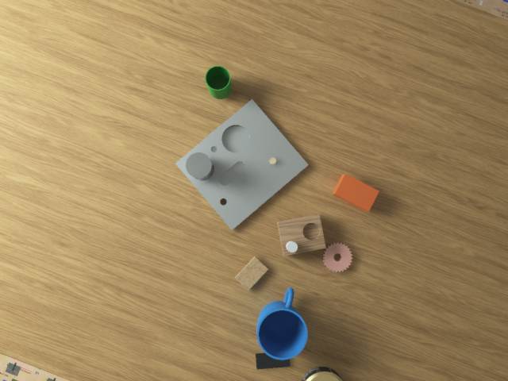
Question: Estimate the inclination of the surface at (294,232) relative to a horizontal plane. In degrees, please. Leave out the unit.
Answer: 0

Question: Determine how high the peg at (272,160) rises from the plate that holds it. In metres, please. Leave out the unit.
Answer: 0.008

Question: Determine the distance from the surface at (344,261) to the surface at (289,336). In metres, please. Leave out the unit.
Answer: 0.179

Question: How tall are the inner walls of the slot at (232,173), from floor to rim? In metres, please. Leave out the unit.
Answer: 0.004

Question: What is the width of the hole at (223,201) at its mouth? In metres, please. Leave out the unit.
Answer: 0.013

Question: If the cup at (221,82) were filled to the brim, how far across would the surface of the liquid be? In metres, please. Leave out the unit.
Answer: 0.043

